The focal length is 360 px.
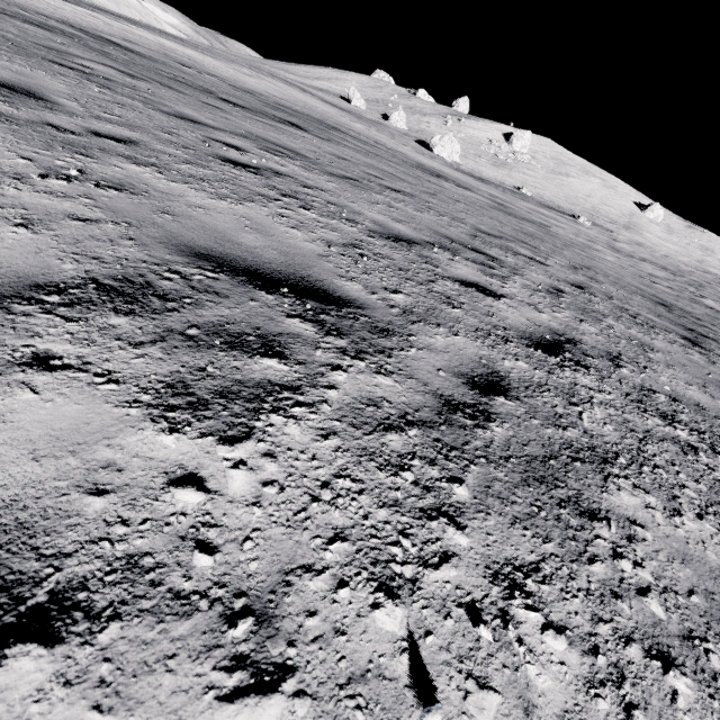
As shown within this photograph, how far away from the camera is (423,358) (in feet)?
7.02

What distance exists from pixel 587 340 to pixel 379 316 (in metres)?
2.65

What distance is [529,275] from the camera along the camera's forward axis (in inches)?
218

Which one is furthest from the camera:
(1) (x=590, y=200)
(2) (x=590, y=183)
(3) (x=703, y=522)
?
(2) (x=590, y=183)

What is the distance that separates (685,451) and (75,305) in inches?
140

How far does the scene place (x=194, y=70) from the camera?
44.3 feet

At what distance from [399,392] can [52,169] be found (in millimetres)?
2778

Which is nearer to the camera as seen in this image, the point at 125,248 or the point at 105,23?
the point at 125,248

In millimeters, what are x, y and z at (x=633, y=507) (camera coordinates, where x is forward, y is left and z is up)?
(1679, -1277, -690)

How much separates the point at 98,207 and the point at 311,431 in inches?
81.0

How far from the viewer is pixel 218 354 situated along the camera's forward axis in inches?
60.3

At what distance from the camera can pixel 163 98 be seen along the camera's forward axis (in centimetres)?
645

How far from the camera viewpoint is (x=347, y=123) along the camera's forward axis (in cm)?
2262

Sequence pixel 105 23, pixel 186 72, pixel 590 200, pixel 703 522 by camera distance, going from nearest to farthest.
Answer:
pixel 703 522
pixel 186 72
pixel 105 23
pixel 590 200

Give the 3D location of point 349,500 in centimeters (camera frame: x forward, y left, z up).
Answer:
(119, 4, -46)

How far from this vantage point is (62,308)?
146cm

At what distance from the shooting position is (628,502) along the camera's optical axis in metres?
1.70

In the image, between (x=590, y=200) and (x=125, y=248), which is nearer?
(x=125, y=248)

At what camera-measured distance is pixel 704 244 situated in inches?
2384

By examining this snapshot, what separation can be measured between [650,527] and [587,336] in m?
2.75

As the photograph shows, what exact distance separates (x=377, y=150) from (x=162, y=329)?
54.5ft

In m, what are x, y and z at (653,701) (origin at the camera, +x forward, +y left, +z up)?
(1.00, -0.81, -0.95)

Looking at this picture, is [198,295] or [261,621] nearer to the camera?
[261,621]
